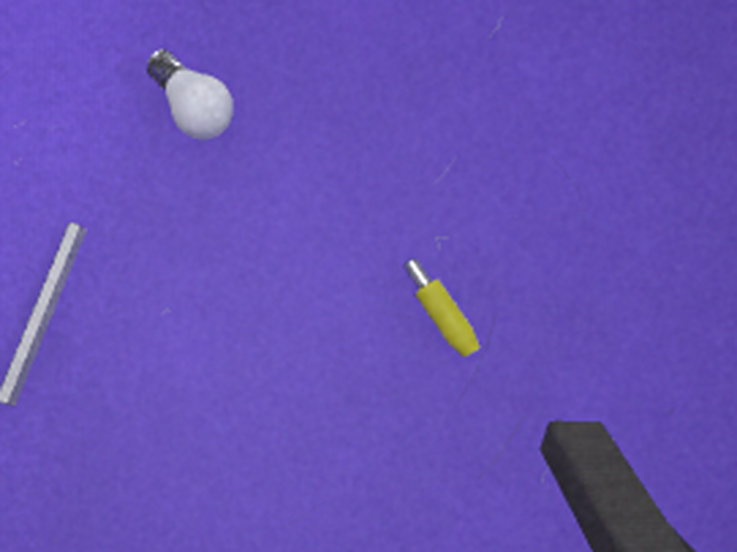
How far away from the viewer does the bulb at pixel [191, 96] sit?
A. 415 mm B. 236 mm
B
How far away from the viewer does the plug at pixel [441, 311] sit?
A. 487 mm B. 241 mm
B
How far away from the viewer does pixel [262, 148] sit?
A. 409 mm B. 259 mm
B
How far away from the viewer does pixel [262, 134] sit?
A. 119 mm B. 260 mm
B
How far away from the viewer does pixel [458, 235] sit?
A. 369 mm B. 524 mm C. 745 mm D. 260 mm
D
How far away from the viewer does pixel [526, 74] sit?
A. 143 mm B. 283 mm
B
